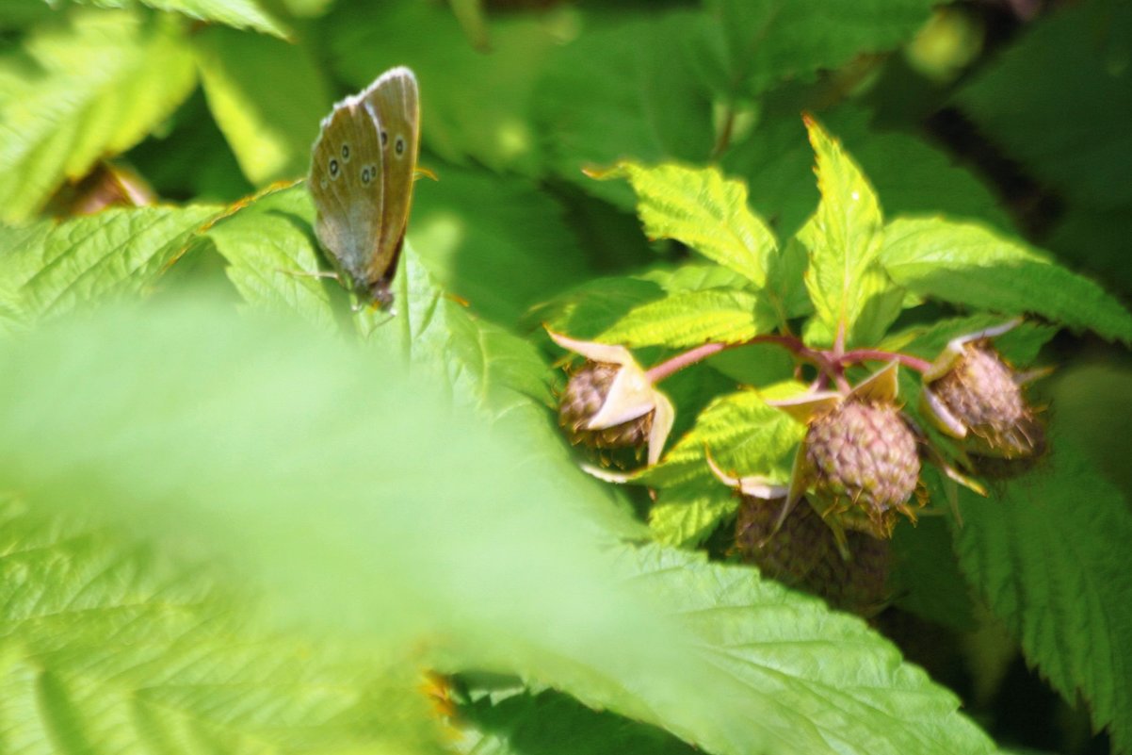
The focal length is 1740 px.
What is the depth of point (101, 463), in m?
0.082
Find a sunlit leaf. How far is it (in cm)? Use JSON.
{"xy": [842, 238], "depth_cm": 15.8}
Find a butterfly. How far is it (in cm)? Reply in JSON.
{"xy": [368, 183], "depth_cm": 16.4}
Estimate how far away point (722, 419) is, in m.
0.150
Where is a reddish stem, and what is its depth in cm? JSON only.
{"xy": [801, 351], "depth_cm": 15.8}
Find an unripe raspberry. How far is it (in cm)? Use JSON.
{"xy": [813, 554], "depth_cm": 15.0}
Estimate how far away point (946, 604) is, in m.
0.176
